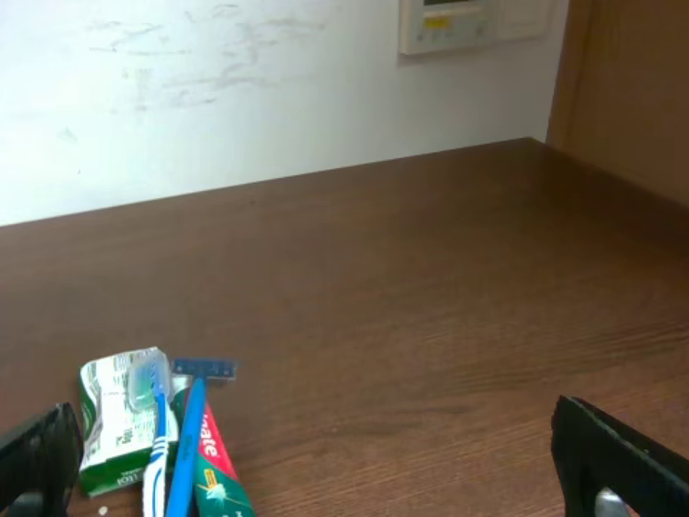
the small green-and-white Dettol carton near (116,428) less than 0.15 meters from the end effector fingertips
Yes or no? no
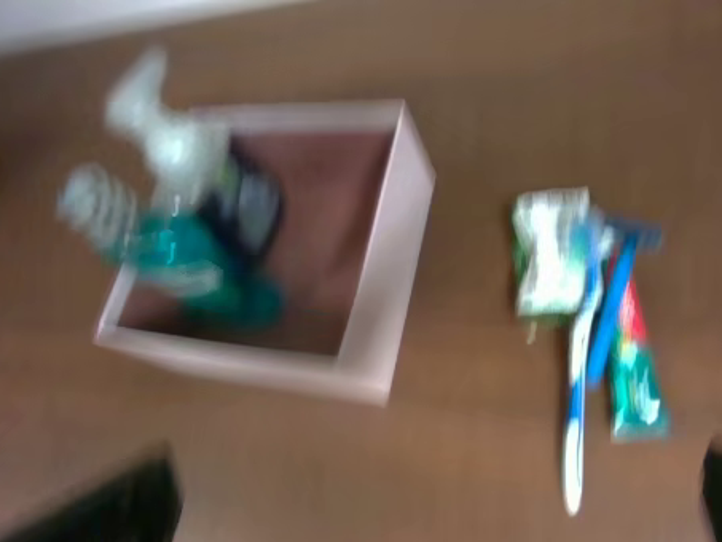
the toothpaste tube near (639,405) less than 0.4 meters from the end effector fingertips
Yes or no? yes
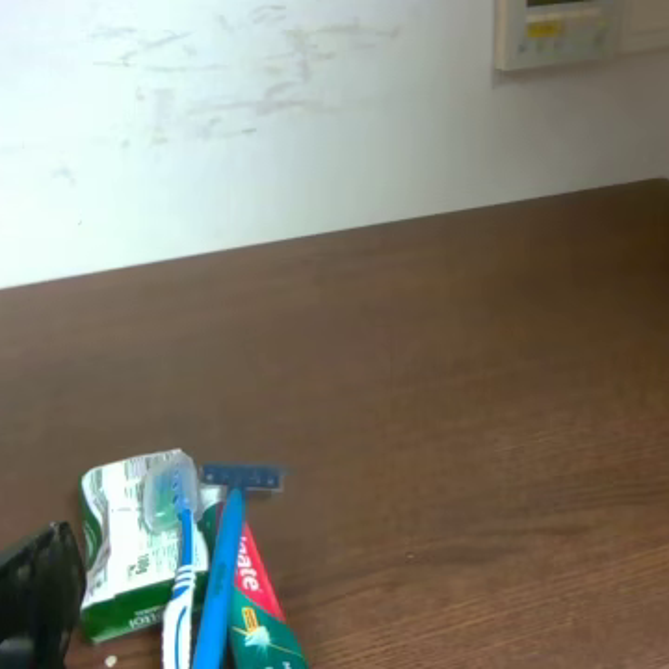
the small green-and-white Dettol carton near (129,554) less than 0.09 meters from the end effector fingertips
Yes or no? no
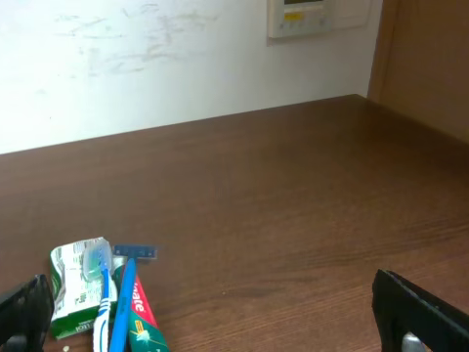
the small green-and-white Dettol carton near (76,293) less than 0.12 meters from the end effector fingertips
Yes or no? no
